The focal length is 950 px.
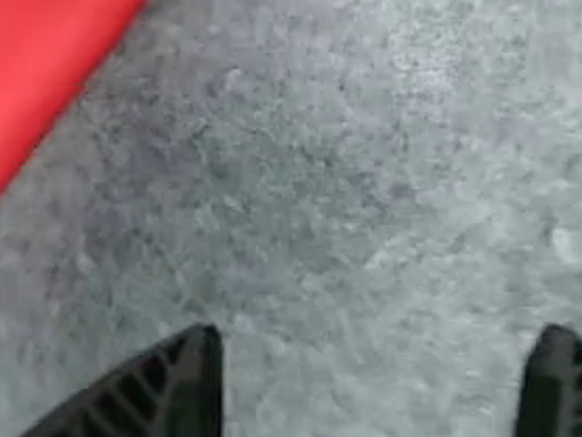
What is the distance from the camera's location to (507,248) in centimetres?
23.4

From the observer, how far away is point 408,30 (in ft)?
0.856

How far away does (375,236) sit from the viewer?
0.789 ft

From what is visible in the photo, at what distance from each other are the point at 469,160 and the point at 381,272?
0.037 meters

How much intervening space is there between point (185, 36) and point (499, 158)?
95 mm

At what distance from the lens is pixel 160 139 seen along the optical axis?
0.850ft

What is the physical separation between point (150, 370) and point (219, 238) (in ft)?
0.412

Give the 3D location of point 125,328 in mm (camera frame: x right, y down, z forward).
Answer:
(-41, 27, 240)

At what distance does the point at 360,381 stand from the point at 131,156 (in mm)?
87

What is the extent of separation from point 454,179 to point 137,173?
0.084 meters

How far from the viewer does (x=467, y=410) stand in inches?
8.74

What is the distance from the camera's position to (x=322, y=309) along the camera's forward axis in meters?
0.236

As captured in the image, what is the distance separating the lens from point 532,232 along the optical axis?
0.235m

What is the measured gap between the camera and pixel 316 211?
0.246m

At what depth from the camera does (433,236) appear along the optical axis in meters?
0.238

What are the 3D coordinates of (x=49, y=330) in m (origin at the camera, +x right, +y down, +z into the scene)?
(-0.061, 0.028, 0.243)

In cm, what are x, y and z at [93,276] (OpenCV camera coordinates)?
(-5.1, 1.5, 24.6)

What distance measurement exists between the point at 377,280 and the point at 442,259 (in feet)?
0.056
